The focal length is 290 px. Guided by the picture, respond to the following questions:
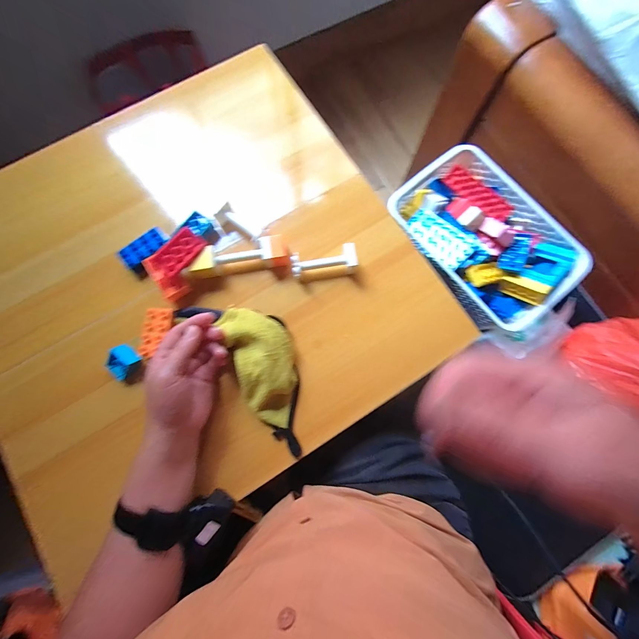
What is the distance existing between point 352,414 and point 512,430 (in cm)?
25.6

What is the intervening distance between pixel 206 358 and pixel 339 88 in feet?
3.60

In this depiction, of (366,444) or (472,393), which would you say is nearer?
(472,393)

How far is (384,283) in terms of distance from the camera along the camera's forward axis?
40.4cm

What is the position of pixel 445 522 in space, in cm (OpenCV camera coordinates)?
(16.1, 25.9, 37.0)

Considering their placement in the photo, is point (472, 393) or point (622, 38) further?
point (622, 38)

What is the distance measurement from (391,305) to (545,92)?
48.1 centimetres

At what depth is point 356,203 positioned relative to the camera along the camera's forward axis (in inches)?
16.73

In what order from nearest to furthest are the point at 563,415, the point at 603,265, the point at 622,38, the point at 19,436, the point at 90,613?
1. the point at 563,415
2. the point at 90,613
3. the point at 19,436
4. the point at 622,38
5. the point at 603,265

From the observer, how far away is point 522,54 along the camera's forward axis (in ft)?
1.68

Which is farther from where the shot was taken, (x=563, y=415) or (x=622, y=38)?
(x=622, y=38)

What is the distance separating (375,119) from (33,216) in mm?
1080

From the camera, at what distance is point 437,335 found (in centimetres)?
38.3

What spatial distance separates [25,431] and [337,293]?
429 mm

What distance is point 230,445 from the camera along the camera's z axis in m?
0.36

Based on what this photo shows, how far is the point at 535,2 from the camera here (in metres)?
0.51

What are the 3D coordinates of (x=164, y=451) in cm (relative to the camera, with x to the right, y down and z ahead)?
(-15.8, 13.4, 29.5)

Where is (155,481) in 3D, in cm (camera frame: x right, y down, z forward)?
(-16.7, 16.5, 29.6)

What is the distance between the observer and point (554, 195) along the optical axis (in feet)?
1.87

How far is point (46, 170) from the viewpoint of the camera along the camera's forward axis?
0.43 m

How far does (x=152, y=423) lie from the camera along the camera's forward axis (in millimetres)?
292

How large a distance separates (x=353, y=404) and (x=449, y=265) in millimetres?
292

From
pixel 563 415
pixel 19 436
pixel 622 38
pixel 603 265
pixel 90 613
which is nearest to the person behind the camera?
pixel 563 415
